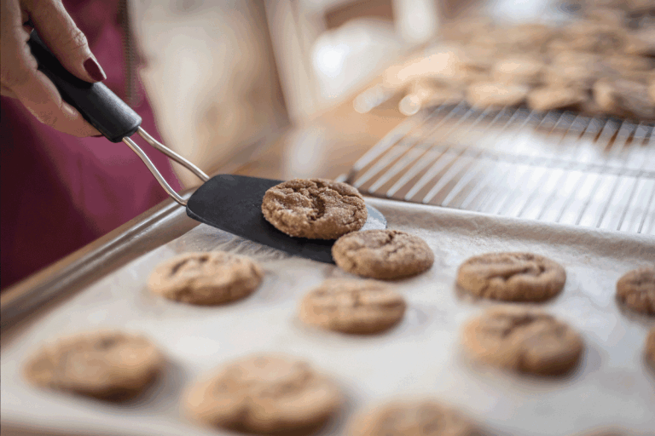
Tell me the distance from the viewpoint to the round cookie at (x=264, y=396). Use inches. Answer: 14.1 inches
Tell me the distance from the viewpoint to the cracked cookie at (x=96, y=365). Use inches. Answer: 14.7 inches
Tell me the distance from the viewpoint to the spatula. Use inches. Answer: 20.0 inches
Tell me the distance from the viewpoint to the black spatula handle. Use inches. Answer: 18.9 inches
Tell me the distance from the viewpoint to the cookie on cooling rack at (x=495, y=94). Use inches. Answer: 30.7 inches
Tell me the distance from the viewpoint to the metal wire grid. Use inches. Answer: 25.7 inches
